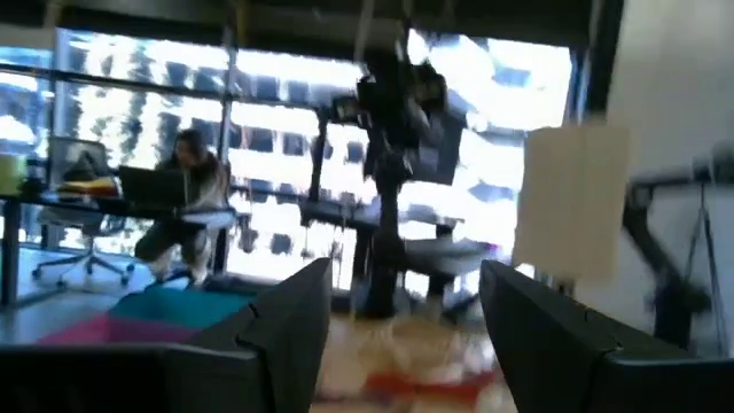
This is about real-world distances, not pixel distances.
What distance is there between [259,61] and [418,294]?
10.663ft

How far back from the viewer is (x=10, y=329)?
2164 mm

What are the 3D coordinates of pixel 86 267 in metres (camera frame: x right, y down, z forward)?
(-2.434, 0.492, 3.147)

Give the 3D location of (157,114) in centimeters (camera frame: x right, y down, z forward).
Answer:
(-198.8, -90.0, 344.1)

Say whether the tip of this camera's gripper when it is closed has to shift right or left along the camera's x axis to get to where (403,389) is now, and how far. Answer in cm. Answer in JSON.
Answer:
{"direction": "right", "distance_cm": 3.5}

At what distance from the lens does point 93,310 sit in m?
2.561

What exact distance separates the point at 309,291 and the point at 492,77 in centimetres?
339.9

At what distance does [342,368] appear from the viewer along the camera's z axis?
1.779ft

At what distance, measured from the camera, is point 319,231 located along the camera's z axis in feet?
4.623

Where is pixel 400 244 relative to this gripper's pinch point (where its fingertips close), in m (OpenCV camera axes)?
(0.051, 0.051, 0.645)

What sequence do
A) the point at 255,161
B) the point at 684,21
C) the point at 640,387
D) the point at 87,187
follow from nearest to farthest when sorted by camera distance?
the point at 640,387 → the point at 684,21 → the point at 87,187 → the point at 255,161

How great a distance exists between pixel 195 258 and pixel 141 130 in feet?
6.177

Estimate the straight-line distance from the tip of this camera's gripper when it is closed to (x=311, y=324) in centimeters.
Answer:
3.7

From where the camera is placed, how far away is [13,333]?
214.1 cm

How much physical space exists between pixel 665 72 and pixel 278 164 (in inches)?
113.28

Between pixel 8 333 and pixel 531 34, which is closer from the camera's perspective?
pixel 8 333

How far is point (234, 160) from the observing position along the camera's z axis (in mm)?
3479

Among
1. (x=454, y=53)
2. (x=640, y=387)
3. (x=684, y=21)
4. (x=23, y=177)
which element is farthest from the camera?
(x=454, y=53)

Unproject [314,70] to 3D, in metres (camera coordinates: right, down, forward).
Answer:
(-0.517, -1.298, 3.436)

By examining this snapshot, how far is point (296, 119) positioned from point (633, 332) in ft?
11.770

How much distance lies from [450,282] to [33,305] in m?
2.938

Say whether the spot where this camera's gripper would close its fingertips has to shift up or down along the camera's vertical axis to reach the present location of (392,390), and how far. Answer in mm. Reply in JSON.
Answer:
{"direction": "down", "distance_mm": 226}

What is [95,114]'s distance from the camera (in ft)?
11.205

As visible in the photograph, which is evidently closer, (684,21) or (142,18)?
(684,21)

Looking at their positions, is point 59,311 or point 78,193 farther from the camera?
point 59,311

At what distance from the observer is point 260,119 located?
345.8 centimetres

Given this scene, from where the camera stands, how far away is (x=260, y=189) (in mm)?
3518
